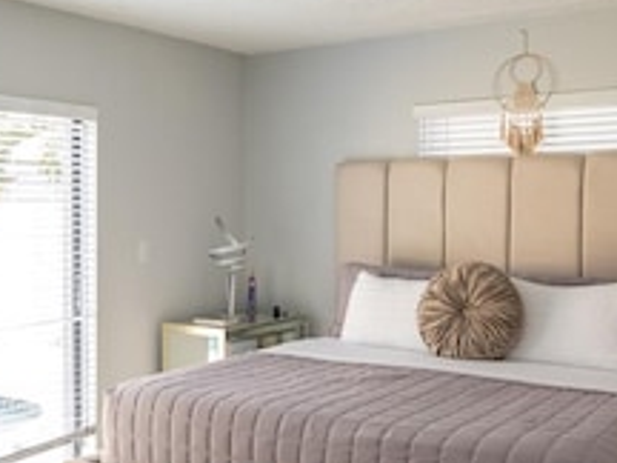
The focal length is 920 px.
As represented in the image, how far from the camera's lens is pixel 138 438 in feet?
11.1

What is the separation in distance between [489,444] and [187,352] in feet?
8.76

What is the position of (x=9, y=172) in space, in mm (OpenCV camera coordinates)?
(-1444, -283, 4325)

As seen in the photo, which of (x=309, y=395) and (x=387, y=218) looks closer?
(x=309, y=395)

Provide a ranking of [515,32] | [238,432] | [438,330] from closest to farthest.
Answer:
[238,432], [438,330], [515,32]

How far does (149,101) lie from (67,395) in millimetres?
1707

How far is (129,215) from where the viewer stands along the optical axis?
5.00 metres

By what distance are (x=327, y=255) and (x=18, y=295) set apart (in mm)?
1958

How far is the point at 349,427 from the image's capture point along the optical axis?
292cm

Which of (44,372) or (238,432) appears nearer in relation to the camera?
(238,432)

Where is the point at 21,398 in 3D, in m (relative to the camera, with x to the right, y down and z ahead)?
(-1.45, 0.84, 4.42)

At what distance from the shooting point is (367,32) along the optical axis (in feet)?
17.3

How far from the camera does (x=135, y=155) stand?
506cm

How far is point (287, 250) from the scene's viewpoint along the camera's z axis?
18.9 feet

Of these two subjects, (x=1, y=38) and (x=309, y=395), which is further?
(x=1, y=38)

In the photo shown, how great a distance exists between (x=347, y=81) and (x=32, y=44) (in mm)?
1911

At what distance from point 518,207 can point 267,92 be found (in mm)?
1831

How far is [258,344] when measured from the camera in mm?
5319

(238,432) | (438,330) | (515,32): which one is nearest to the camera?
(238,432)

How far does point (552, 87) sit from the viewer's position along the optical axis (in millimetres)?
4908

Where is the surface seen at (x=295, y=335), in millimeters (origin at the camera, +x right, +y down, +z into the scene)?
(-91, 644, 5604)

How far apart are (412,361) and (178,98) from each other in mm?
2220

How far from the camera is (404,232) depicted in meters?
5.16
